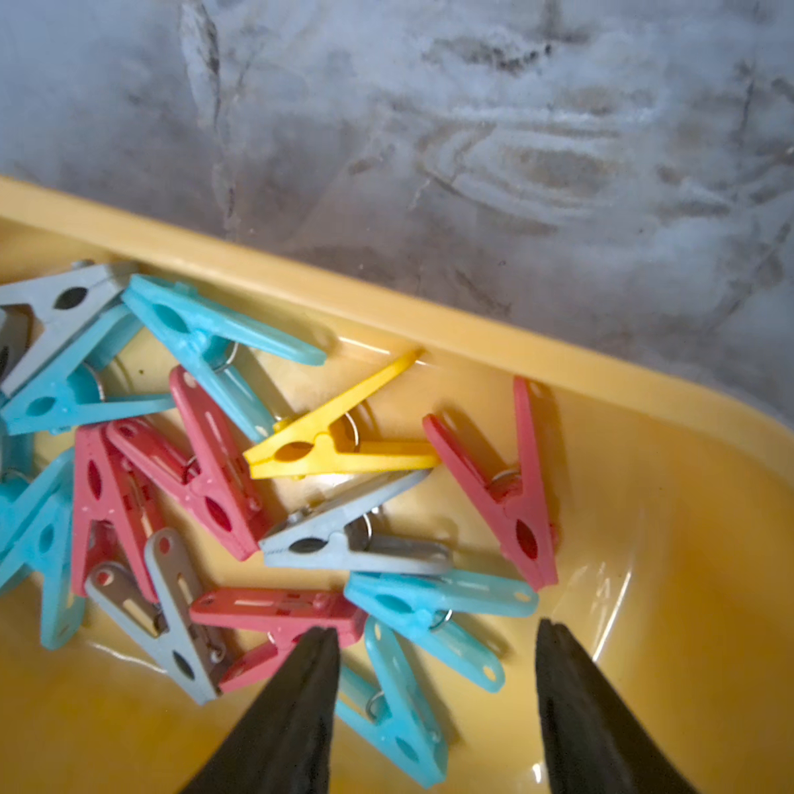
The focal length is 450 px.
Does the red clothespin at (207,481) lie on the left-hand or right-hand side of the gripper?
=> left
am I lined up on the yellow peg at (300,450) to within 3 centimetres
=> no
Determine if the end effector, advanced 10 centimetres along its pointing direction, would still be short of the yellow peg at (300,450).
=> no
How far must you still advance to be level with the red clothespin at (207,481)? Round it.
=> approximately 4 centimetres
